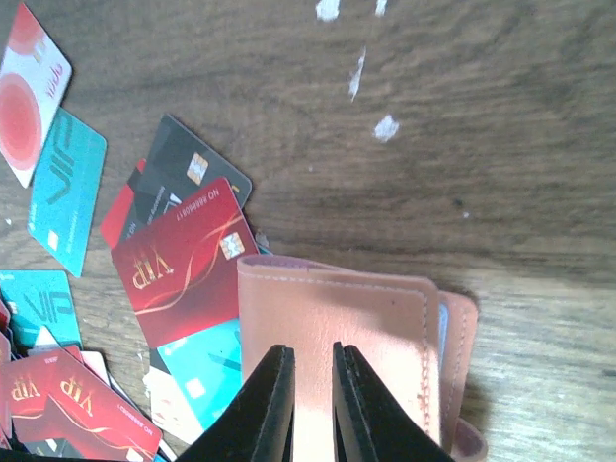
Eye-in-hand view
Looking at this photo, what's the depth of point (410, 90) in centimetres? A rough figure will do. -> 12 cm
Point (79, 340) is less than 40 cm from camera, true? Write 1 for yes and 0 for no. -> 1
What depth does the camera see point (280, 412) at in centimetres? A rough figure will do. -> 7 cm
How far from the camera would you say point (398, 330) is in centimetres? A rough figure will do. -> 10 cm
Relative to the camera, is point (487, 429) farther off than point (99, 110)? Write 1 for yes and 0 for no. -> 0
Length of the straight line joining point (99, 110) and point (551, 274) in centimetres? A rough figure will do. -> 20 cm
